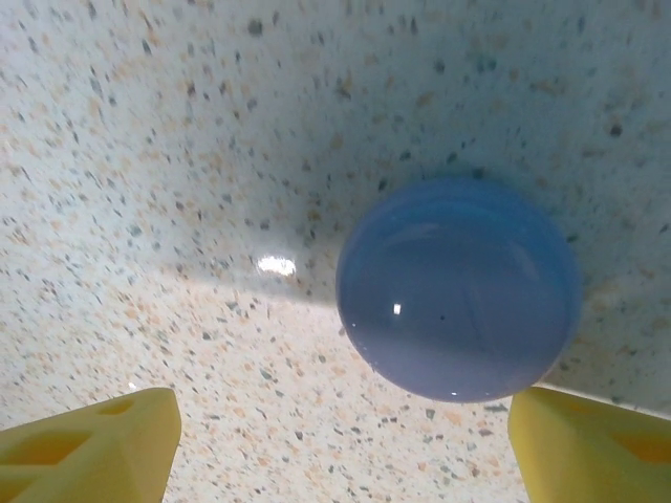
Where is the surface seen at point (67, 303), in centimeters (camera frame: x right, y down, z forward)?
(-9.9, 1.8, 15.0)

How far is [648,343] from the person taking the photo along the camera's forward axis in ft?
0.290

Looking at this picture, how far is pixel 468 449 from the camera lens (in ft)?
0.379

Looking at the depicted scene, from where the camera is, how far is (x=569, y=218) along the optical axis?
0.084m

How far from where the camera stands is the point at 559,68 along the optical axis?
0.247 ft

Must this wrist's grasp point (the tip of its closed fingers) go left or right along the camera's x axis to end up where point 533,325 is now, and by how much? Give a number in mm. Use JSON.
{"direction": "right", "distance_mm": 36}

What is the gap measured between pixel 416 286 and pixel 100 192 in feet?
0.331

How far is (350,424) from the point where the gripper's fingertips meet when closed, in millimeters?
38

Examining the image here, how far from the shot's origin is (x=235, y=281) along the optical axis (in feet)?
0.393

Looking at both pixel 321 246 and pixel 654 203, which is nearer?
pixel 654 203

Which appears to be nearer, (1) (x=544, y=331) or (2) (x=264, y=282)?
(1) (x=544, y=331)

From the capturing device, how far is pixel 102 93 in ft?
0.361

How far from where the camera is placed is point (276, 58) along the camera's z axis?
0.300ft

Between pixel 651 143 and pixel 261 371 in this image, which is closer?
pixel 651 143

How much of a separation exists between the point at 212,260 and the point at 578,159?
0.095 m

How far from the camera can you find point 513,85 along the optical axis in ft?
0.258

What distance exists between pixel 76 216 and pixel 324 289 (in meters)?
0.086

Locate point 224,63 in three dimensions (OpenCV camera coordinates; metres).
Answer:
(-0.026, -0.045, 0.096)

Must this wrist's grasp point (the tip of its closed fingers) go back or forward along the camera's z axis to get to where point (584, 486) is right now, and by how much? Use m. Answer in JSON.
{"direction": "back", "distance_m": 0.026}

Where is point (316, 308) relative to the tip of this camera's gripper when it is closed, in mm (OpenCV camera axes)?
(-7, -20, 21)

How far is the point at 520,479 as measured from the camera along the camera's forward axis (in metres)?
0.114

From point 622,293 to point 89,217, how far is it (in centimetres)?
14.7

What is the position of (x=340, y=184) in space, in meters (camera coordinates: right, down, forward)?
(0.001, -0.017, 0.098)

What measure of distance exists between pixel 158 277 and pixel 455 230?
9.5cm

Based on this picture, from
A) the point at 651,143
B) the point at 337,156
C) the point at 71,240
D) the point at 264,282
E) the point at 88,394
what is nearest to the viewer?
the point at 651,143

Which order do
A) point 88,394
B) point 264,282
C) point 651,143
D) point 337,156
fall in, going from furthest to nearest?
point 88,394
point 264,282
point 337,156
point 651,143
